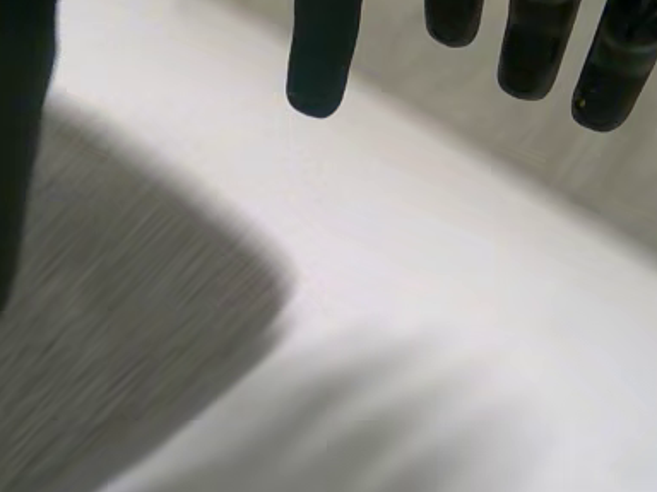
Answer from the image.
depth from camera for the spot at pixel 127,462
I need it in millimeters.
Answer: Roughly 201 millimeters.
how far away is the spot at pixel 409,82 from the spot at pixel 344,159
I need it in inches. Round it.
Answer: Looks like 10 inches.
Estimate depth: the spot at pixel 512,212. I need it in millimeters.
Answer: 568 millimeters from the camera.
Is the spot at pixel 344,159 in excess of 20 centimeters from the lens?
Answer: yes
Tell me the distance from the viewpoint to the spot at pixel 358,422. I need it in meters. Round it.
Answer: The depth is 0.25 meters.
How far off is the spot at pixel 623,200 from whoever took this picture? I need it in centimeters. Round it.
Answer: Its depth is about 62 centimeters.
